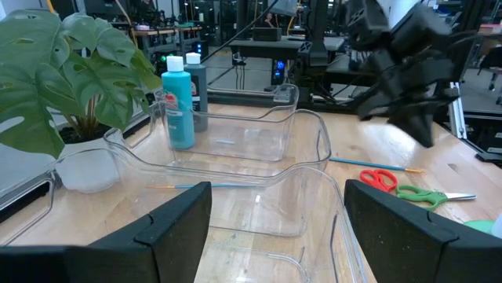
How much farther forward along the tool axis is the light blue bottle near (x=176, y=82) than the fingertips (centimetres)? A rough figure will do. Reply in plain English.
The gripper's remaining advance to be level with the light blue bottle near (x=176, y=82) is 35 centimetres.
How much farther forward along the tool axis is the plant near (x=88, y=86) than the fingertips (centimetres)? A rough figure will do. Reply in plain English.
The gripper's remaining advance to be level with the plant near (x=88, y=86) is 16 centimetres.
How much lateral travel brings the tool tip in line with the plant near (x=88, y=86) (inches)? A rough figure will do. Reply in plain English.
For the fingers to line up with the plant near (x=88, y=86), the hand should shift 7 inches to the left.
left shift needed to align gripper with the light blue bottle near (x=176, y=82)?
Yep.
